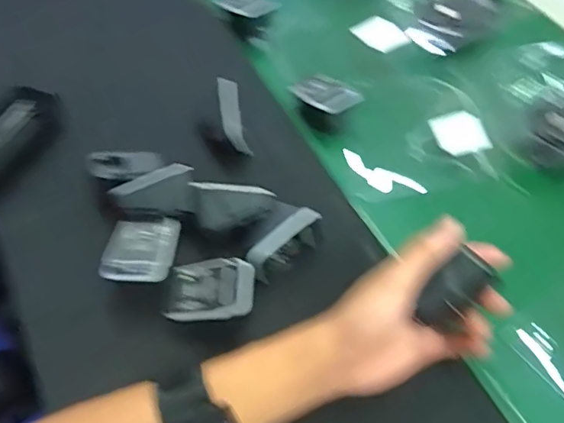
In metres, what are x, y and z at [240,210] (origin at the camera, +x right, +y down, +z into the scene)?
(-0.037, -0.001, 0.436)

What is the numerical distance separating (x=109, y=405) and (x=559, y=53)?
0.547m

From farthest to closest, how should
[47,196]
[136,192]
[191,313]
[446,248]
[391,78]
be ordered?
[391,78], [47,196], [136,192], [191,313], [446,248]

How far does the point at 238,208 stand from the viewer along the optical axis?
436mm

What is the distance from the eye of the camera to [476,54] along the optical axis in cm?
53.5

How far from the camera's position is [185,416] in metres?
0.320

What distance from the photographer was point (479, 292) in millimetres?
358

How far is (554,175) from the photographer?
0.490 metres

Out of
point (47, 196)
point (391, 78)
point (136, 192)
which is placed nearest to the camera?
point (136, 192)

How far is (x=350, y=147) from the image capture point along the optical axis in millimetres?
564

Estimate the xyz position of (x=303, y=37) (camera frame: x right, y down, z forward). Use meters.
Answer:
(0.026, -0.208, 0.590)

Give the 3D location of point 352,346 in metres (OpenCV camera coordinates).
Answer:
(0.049, 0.093, 0.341)

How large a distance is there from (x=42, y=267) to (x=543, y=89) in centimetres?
53.6

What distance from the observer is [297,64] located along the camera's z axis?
56.3 cm

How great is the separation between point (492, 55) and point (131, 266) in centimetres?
43.1

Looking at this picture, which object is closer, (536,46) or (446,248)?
(446,248)

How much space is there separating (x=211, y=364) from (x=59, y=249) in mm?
217

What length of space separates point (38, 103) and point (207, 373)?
352 mm

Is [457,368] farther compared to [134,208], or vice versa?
[134,208]

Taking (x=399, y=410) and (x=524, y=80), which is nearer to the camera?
(x=399, y=410)

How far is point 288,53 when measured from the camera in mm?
577

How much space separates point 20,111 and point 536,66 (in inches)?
21.41

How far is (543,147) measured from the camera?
0.500 m
